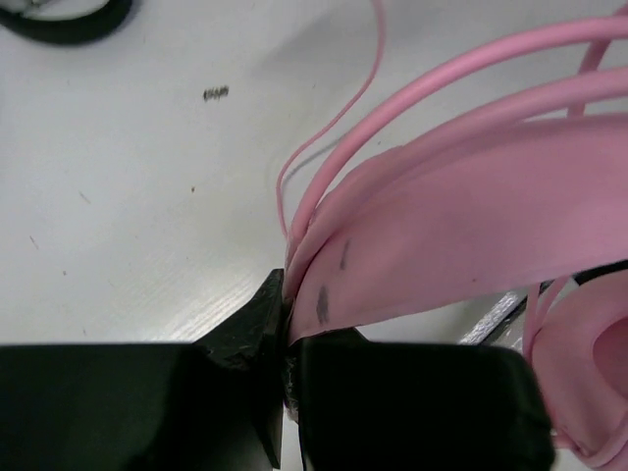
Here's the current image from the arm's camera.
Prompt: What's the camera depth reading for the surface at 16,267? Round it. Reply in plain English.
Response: Roughly 0.37 meters from the viewpoint.

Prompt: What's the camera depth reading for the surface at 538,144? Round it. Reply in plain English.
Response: Roughly 0.08 meters from the viewpoint.

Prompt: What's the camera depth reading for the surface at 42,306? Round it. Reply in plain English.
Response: Roughly 0.37 meters from the viewpoint.

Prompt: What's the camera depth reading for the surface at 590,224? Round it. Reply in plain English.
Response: Roughly 0.07 meters from the viewpoint.

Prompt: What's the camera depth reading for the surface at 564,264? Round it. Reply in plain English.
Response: Roughly 0.07 meters from the viewpoint.

